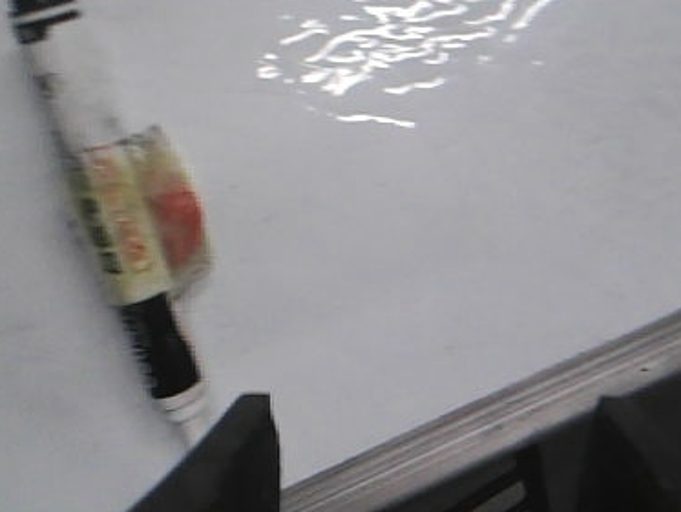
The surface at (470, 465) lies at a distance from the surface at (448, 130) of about 10.4 centimeters.
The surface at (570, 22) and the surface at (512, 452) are 13.3 centimeters apart.
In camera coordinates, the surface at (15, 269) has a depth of 25.2 centimeters.
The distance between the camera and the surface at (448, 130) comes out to 25.6 centimeters.
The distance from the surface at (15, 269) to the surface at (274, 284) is 6.8 centimeters.
